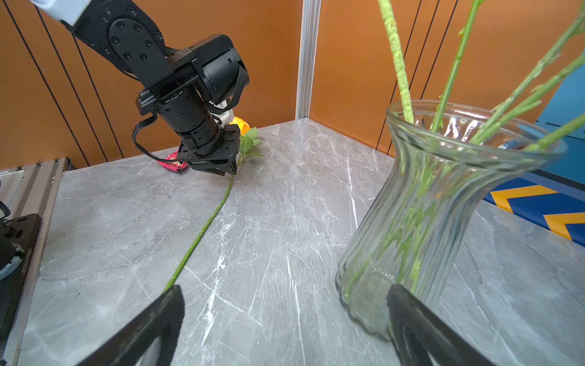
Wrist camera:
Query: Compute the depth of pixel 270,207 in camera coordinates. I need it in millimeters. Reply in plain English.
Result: 385 mm from the camera.
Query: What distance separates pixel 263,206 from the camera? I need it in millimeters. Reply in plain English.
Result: The camera is 386 mm from pixel 263,206.
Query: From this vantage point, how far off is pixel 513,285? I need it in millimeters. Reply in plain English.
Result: About 299 mm from the camera.
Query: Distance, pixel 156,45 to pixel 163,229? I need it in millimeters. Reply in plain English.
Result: Somewhere around 247 mm.
